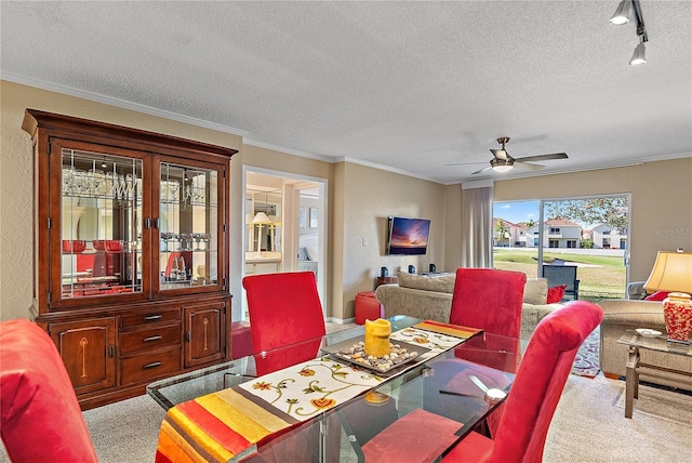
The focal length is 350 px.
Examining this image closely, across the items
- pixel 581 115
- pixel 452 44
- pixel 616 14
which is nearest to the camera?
pixel 616 14

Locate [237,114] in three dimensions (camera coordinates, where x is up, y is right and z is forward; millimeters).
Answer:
(1167, -1081, 3490)

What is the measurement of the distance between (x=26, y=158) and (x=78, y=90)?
68 centimetres

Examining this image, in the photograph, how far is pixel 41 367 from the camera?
60 cm

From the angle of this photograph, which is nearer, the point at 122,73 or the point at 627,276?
the point at 122,73

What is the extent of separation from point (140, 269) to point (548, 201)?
6448mm

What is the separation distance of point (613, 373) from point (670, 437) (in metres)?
0.97

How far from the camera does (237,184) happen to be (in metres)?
4.16

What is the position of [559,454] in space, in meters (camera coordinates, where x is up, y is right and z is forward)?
(-1.34, 1.28, 2.11)

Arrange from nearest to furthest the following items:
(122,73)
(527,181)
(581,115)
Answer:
(122,73) → (581,115) → (527,181)

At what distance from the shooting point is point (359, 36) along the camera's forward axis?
2.09 meters

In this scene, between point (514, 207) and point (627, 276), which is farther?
point (514, 207)

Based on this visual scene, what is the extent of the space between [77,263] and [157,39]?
172cm

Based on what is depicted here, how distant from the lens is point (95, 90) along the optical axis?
291 cm

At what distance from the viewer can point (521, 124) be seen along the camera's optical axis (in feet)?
12.1

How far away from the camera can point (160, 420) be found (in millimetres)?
2463

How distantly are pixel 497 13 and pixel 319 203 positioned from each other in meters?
3.87

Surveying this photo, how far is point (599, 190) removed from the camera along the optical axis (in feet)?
18.7

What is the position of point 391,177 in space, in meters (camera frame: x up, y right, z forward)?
(0.95, 0.81, 6.21)

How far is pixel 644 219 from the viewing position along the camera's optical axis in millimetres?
5254

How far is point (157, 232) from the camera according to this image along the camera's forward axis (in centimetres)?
295

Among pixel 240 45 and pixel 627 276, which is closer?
pixel 240 45

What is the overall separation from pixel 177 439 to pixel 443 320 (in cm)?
307
